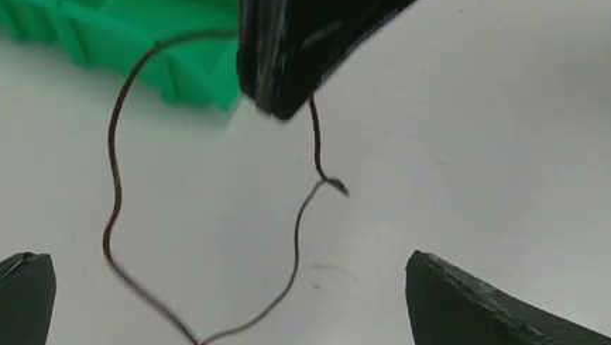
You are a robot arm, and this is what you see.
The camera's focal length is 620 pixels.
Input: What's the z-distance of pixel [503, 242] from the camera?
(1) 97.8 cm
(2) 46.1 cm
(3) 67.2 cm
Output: (2)
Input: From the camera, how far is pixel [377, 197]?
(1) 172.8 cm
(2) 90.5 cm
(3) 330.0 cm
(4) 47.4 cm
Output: (4)
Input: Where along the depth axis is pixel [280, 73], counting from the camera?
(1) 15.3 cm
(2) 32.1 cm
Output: (1)
